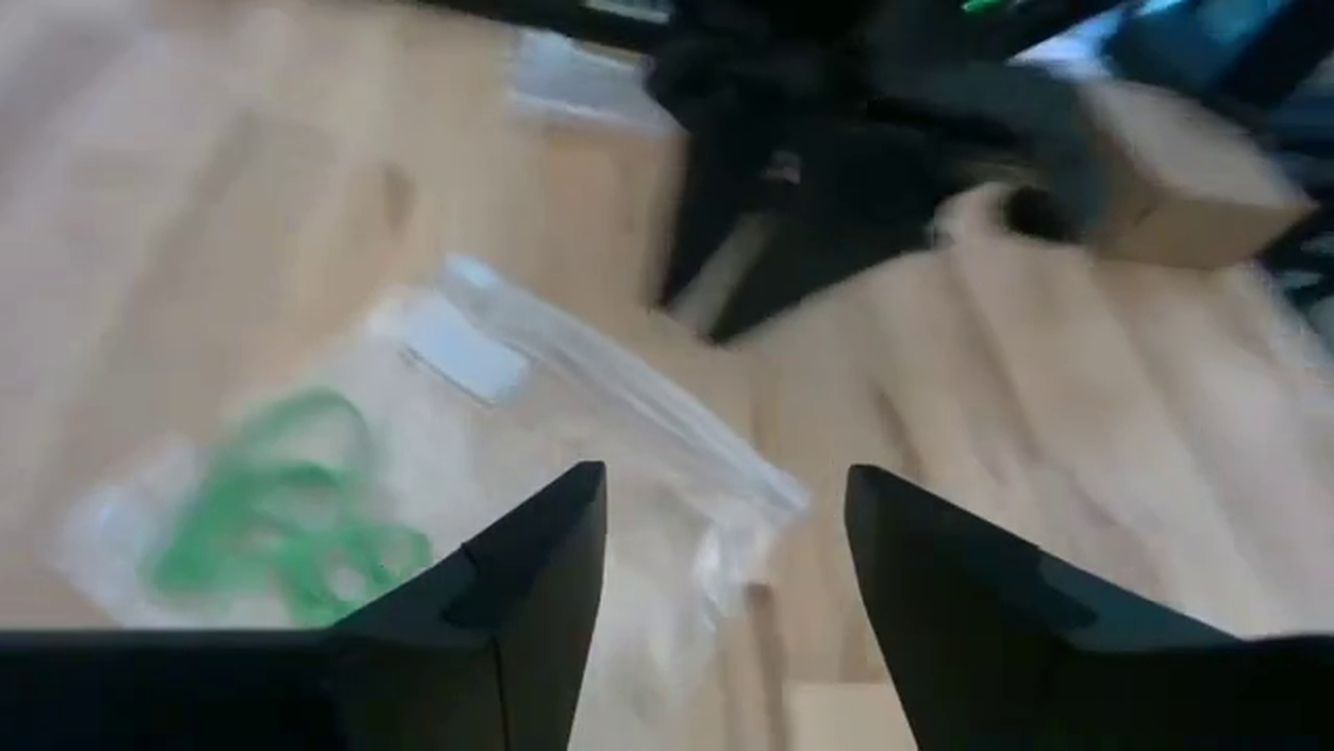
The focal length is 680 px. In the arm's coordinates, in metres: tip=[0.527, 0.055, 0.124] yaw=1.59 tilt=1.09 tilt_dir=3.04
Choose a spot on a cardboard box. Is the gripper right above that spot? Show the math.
Cardboard box: at (1205, 201)
Going straight down, the gripper lands at: (625, 705)
Gap right in the image ≈ 0.303 m
Gap up in the image ≈ 0.260 m
Image right, in the arm's axes = (cos(yaw), sin(yaw)) = (cos(1.59), sin(1.59)) = (-0.019, 1.000)
Image up, in the arm's axes = (-sin(yaw), cos(yaw)) = (-1.000, -0.019)
Move = gap right * image right + gap up * image up = 0.303 * (-0.019, 1.000) + 0.260 * (-1.000, -0.019) = (-0.266, 0.298) m
Goal = tip + move = (0.527, 0.055) + (-0.266, 0.298) = (0.261, 0.353) m
Length of the move = sqrt((-0.266)^2 + 0.298^2) = 0.399 m
Lined up (within 0.02 m)? 0.399 >= 0.02, so no
